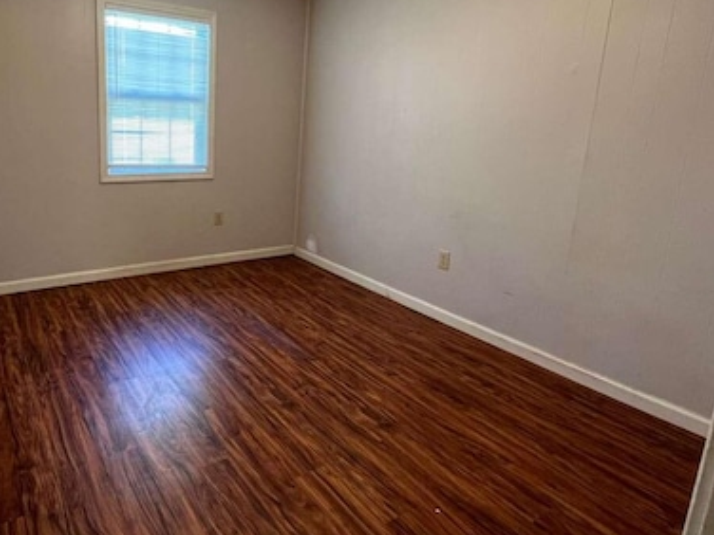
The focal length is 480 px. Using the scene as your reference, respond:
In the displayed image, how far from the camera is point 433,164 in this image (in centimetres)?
340

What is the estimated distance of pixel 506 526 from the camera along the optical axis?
6.20 ft

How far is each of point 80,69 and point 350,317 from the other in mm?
2564

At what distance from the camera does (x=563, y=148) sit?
2802mm

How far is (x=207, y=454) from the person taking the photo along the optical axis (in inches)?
76.4

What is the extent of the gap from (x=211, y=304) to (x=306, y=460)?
5.41 ft

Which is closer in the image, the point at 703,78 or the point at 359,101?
the point at 703,78

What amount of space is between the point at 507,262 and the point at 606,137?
33.9 inches

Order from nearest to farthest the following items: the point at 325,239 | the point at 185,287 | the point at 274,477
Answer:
the point at 274,477, the point at 185,287, the point at 325,239

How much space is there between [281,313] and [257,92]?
196 centimetres

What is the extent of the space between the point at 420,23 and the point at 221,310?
2.38 meters

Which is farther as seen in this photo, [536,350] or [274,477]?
[536,350]

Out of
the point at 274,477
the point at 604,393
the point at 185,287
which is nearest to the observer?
the point at 274,477

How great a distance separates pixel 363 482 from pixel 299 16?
12.1 ft

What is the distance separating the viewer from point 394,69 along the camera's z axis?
3.50m

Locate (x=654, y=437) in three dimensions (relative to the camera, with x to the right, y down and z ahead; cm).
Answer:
(126, 72, 257)

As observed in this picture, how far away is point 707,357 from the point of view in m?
2.53

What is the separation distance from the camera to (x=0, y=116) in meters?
2.71

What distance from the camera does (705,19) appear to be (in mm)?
2290

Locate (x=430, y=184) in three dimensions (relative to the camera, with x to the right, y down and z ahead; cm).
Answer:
(46, -59, 346)

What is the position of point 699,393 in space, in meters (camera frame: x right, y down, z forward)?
(1.46, 0.53, 2.59)

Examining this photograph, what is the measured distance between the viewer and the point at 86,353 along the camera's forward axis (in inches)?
97.8

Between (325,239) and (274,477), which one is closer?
(274,477)
